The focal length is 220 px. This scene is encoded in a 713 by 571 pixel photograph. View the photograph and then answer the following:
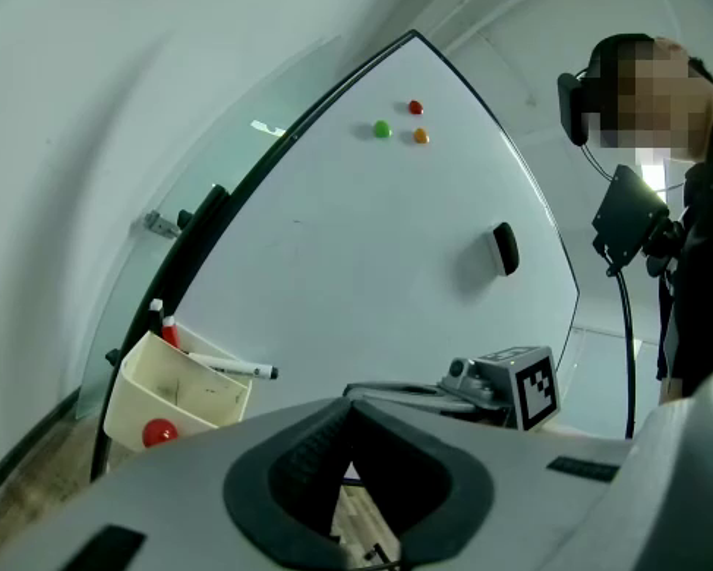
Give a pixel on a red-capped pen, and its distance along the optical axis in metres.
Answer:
[170, 334], 0.174 metres

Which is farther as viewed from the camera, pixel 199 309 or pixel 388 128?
pixel 388 128

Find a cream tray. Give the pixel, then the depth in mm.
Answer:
(185, 394), 179 mm

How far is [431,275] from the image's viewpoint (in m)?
0.36

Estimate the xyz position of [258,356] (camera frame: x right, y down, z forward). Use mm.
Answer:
(-125, 90, 259)

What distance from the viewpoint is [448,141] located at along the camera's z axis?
1.183 ft

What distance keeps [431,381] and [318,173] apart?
0.39m

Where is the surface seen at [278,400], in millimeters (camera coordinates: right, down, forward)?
(-105, 157, 270)

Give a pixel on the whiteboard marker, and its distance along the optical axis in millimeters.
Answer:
(229, 369), 215 millimeters

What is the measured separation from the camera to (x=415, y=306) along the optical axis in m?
0.35

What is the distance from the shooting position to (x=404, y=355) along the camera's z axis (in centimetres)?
34.6

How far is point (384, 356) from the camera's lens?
1.084 ft

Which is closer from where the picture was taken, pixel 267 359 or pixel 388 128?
pixel 267 359

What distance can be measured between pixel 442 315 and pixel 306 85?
147.9 centimetres

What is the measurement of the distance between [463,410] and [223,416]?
23.3 centimetres

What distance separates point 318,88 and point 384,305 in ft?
5.04

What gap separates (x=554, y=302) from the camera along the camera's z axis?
0.59 m

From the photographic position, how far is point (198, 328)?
230 mm

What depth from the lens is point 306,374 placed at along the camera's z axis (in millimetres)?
284

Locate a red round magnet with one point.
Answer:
(157, 432)

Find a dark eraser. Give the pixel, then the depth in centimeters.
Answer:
(504,248), 39.2 centimeters

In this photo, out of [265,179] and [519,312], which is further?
[519,312]
